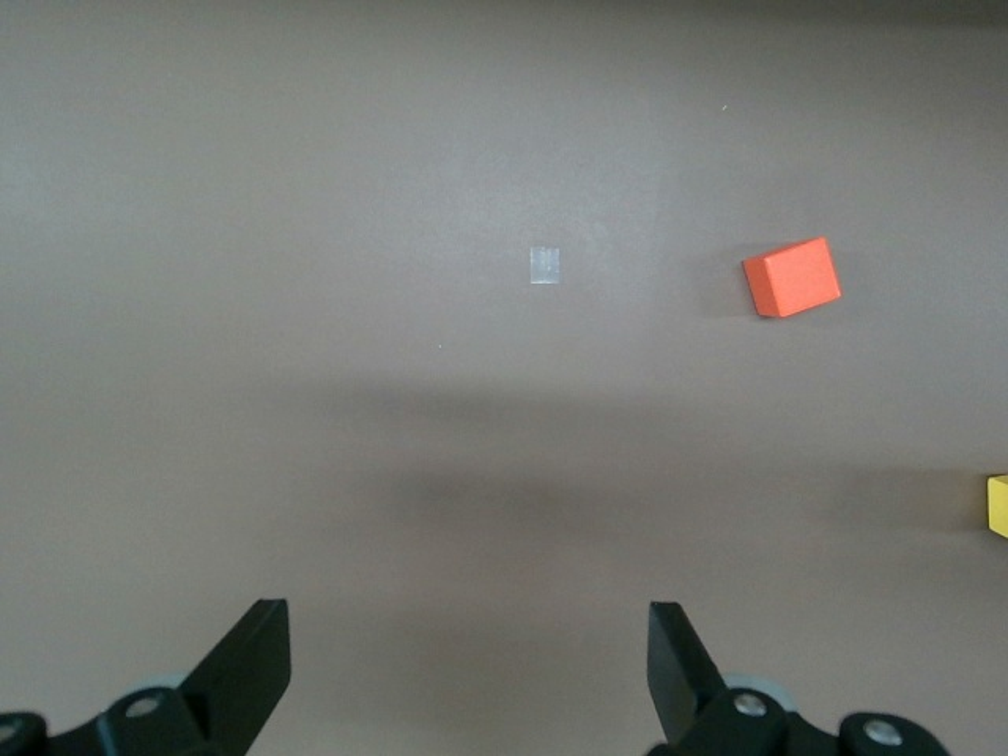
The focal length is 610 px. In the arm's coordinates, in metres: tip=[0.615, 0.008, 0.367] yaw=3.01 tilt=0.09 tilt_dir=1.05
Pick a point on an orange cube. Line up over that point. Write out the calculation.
Orange cube: at (793, 279)
Going straight down, the gripper lands at: (511, 383)
Offset right in the picture ≈ 0.221 m
Offset up in the picture ≈ 0.086 m
Picture right, in the arm's axes = (cos(yaw), sin(yaw)) = (cos(3.01), sin(3.01)) = (-0.991, 0.131)
Picture up, in the arm's axes = (-sin(yaw), cos(yaw)) = (-0.131, -0.991)
Move = offset right × picture right + offset up × picture up = 0.221 × (-0.991, 0.131) + 0.086 × (-0.131, -0.991) = (-0.230, -0.056) m
Target = tip + move = (0.615, 0.008) + (-0.230, -0.056) = (0.385, -0.048) m
Length of the move = √((-0.230)² + (-0.056)²) = 0.237 m
Lined up already (within 0.02 m)? 0.237 ≥ 0.02, so no
